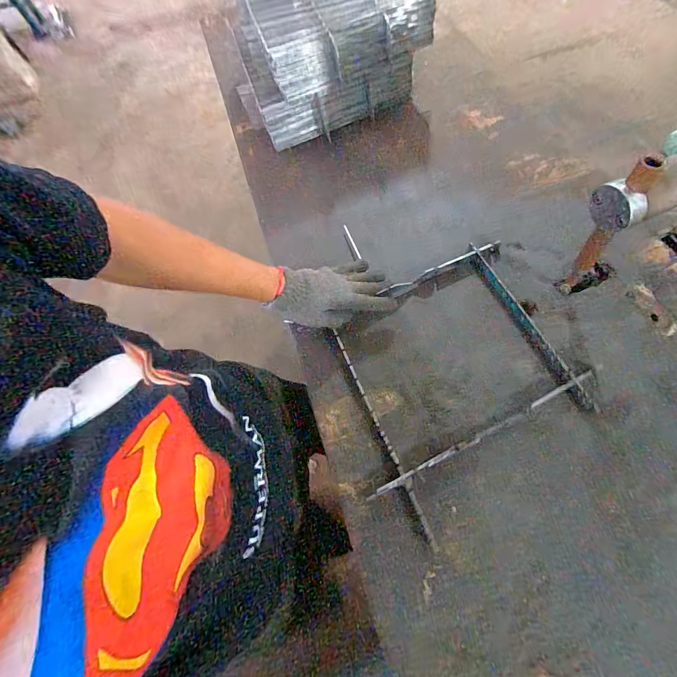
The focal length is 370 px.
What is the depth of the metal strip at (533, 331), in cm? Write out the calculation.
Opposite edges: (470, 250), (590, 411)
Real size ≈ 31.5 cm
Size in the image = √((590 − 470)² + (411 − 250)²) = 201 px
Depth = focal length × real size ÷ size in the image = 370 × 31.5 ÷ 201 = 58.0 cm
